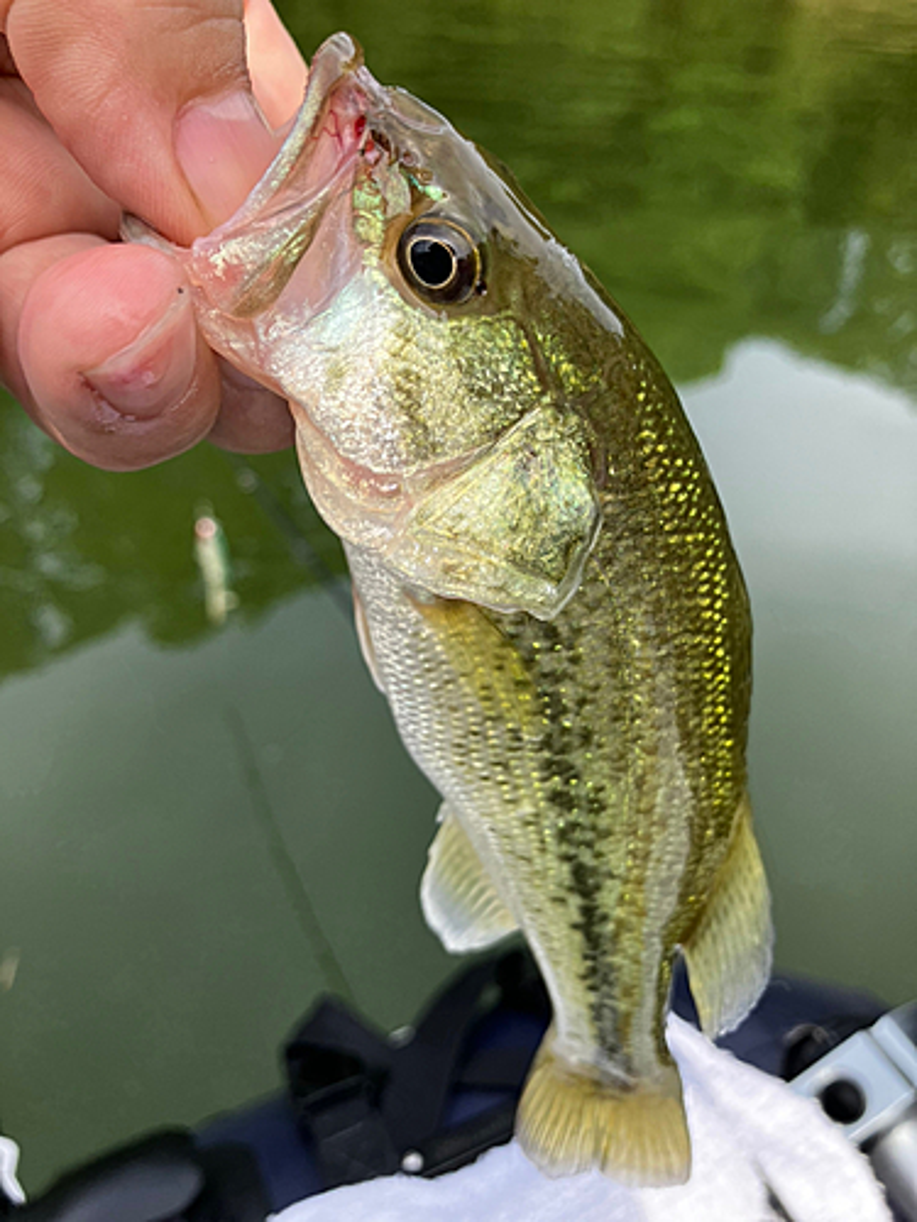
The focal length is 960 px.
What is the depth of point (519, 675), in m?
0.153
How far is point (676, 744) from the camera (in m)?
0.158
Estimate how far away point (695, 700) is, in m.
0.157
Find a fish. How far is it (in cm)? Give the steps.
Location: (517, 582)
Opposite edges: (341, 35), (683, 1179)
Size in the image = sqrt((683 - 341)**2 + (1179 - 35)**2) = 1194 px
Actual size ~ 18.0 cm
Depth = focal length * actual size / size in the image = 960 * 18.0 / 1194 = 14.5 cm
